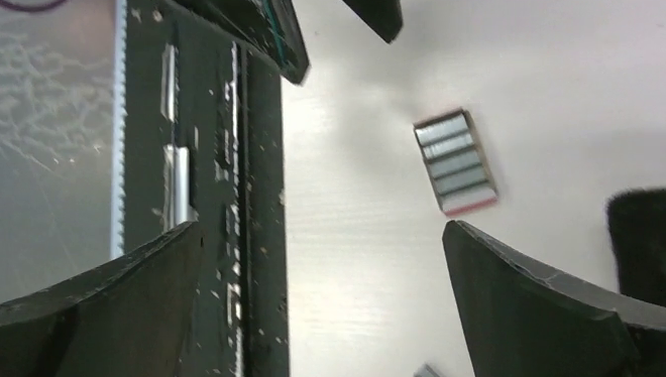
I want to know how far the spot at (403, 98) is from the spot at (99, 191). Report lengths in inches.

Around 11 in, point to point.

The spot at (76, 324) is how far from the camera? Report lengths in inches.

Approximately 3 in.

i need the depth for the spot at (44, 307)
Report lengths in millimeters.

It's roughly 75 mm from the lens.

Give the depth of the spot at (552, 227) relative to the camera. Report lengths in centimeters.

The spot at (552, 227) sits about 31 cm away.

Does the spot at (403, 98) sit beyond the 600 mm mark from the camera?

No

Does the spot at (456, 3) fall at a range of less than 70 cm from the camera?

Yes

